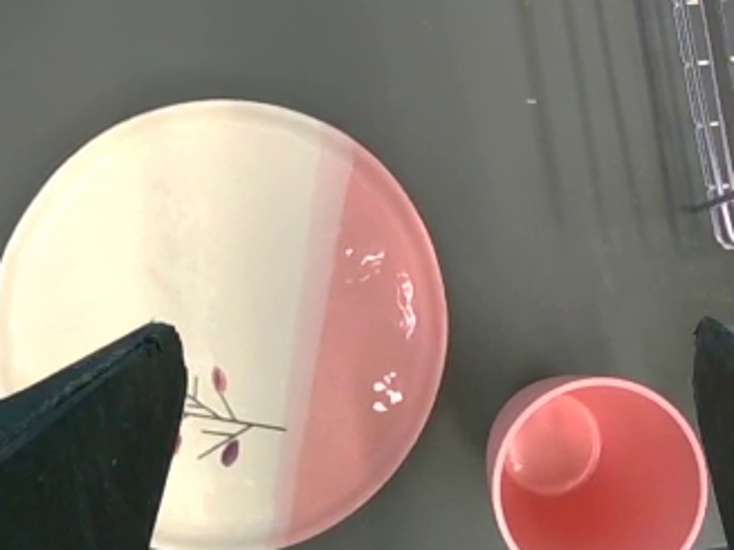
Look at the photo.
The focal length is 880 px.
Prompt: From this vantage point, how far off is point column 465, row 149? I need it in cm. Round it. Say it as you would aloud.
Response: forty-two centimetres

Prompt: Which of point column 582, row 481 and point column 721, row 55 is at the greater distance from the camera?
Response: point column 582, row 481

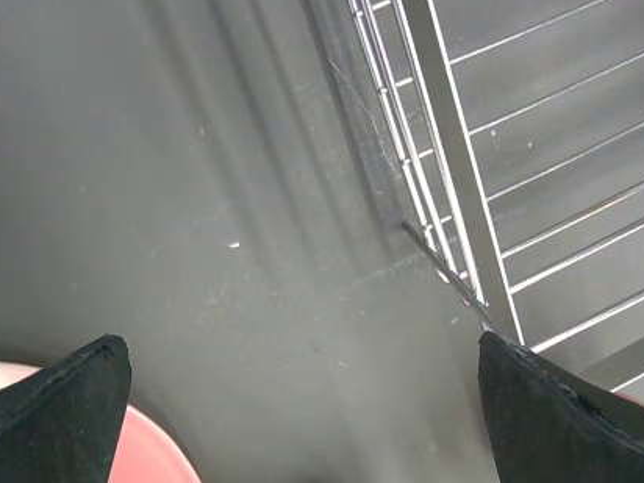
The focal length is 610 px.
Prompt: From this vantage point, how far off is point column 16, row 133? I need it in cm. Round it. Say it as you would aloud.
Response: twenty-two centimetres

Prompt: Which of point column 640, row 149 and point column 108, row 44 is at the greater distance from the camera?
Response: point column 640, row 149

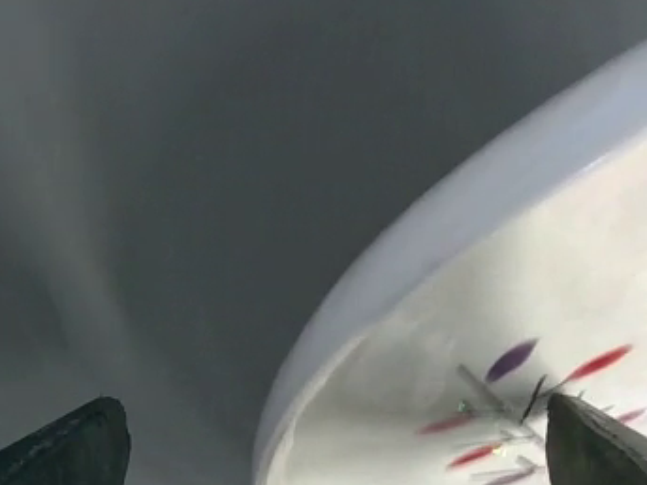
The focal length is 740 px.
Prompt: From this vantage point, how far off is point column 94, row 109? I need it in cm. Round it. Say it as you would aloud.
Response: fifteen centimetres

